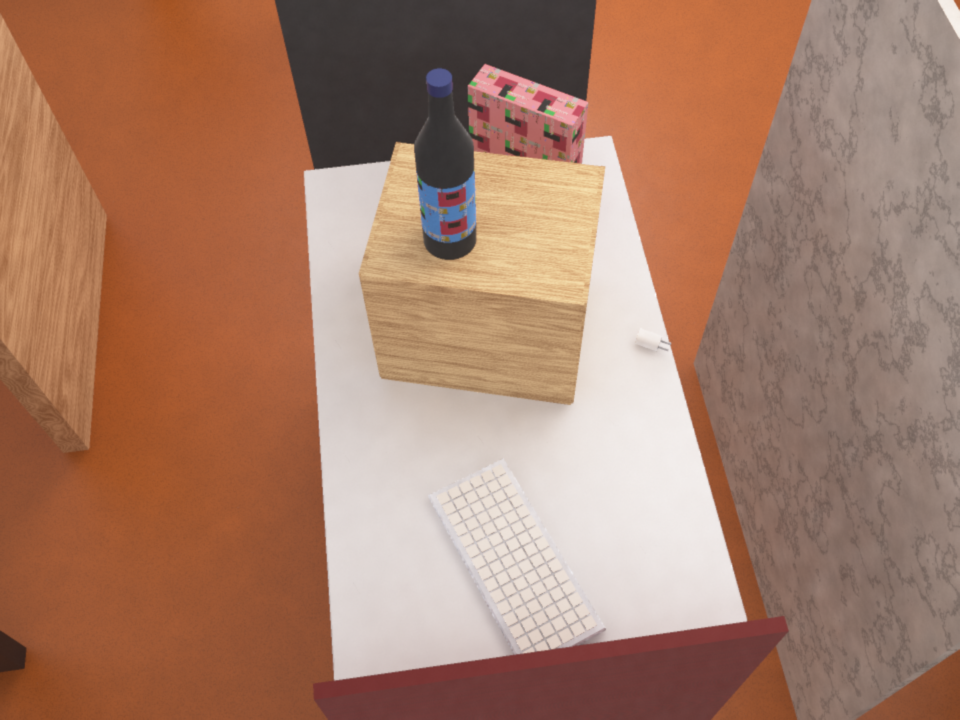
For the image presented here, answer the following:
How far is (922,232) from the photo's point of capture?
1.426 meters

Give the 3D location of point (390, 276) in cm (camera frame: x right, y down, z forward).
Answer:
(-12.4, -11.6, 137.9)

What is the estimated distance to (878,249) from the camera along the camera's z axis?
156.7 centimetres

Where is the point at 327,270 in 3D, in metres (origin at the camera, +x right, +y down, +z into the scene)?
(-0.268, -0.157, 1.740)

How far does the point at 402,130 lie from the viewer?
2.145 metres

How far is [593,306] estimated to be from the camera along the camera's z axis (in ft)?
5.547

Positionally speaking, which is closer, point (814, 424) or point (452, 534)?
point (452, 534)

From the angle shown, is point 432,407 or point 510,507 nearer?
point 510,507

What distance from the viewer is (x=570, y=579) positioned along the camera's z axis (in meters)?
1.428

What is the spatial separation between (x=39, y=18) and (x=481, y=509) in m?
2.926

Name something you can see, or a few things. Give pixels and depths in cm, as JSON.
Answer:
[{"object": "plug", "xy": [650, 340], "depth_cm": 162.7}]

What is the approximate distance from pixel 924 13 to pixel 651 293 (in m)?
0.591

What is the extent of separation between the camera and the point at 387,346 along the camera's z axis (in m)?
1.532

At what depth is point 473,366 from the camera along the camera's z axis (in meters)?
1.539

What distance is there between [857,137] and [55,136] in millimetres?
2060

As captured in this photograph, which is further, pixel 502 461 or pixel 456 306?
pixel 502 461

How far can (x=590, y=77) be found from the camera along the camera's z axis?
3.306 m

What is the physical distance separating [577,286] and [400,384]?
392mm
